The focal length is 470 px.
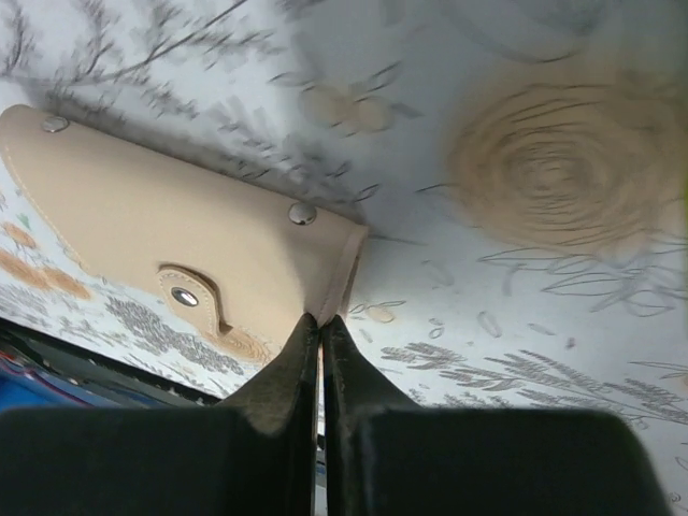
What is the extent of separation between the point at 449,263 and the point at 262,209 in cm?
5.0

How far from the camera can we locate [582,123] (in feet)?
0.263

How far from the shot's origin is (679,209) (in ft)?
0.282

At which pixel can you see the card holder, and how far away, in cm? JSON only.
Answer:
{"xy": [177, 230], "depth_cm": 12.6}

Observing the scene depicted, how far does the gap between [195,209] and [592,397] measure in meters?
0.131

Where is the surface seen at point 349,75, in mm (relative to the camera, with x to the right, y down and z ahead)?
(1, -35, 88)

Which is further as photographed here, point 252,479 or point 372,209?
point 372,209

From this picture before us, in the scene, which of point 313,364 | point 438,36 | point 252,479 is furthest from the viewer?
point 313,364

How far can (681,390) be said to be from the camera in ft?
0.418

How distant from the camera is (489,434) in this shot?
1.28 inches

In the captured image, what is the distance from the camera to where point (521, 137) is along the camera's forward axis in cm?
8.6

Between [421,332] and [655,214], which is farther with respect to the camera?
[421,332]

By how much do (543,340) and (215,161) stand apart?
10.3 cm

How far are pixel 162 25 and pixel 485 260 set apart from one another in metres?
0.089

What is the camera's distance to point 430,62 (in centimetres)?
8.1

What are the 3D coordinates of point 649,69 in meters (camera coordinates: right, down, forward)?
(0.045, -0.028, 0.070)

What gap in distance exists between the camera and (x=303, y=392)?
0.083 m

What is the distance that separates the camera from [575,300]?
4.52 inches
